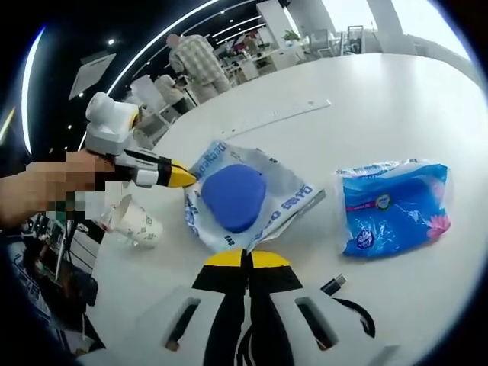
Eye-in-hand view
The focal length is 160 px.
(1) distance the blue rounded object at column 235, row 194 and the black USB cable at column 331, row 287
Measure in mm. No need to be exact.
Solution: 135 mm
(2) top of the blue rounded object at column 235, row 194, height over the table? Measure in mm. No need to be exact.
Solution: 39 mm
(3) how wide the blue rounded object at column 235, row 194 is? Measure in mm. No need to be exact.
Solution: 69 mm
